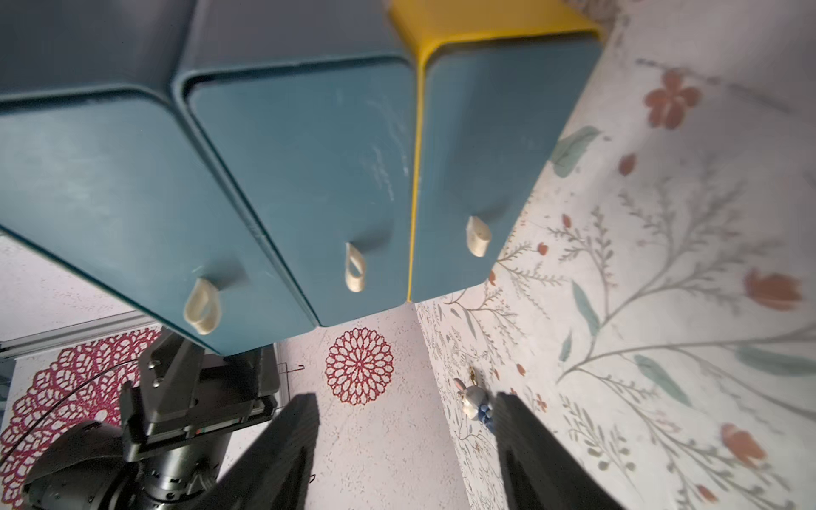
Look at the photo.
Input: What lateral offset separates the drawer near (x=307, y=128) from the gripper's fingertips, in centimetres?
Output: My estimate is 3.5 centimetres left.
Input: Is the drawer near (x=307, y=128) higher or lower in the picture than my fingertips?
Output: In the picture, the drawer near (x=307, y=128) appears higher than the fingertips.
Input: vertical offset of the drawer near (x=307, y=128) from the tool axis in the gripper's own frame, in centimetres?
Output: The gripper should go 7.9 centimetres up.
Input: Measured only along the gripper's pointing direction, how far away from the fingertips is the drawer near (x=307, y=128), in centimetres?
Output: The drawer near (x=307, y=128): 4.3 centimetres.
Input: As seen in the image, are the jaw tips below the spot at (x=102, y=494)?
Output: No.
